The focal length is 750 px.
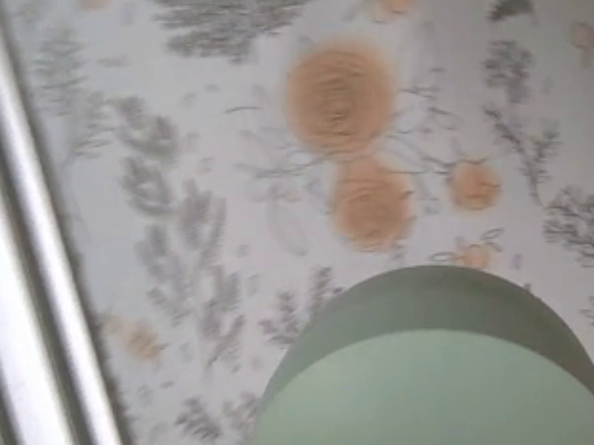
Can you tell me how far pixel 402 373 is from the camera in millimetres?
67

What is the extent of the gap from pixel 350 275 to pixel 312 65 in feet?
0.257

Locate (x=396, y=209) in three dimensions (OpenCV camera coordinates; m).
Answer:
(0.037, -0.005, 0.270)

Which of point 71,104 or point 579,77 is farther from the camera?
point 71,104

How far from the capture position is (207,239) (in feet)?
0.941

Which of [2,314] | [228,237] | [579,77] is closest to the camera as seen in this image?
[579,77]

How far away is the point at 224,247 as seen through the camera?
0.936 feet

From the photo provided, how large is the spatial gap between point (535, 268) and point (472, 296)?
0.197m

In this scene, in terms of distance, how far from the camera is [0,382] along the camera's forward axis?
30.6 centimetres

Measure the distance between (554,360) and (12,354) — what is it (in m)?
0.275

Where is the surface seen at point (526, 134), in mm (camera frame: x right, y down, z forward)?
(82, -32, 259)

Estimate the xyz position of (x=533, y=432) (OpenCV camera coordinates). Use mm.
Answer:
(22, 19, 66)

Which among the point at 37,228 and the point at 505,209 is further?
the point at 37,228

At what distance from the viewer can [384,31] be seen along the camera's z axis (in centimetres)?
27.1

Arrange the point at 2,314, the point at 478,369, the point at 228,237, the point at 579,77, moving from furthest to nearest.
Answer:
the point at 2,314 > the point at 228,237 > the point at 579,77 > the point at 478,369

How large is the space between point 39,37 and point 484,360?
0.901 feet

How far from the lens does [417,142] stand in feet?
0.880

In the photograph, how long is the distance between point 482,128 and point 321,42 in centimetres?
6.7

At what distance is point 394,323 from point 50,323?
25.6cm

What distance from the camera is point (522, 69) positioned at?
25.9cm

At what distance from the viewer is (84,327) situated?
298 millimetres

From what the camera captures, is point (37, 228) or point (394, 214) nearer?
point (394, 214)

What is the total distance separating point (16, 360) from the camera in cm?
30.4
